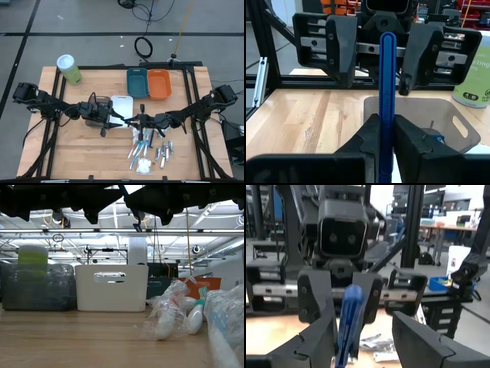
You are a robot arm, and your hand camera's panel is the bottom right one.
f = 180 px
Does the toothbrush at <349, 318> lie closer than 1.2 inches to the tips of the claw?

Yes.

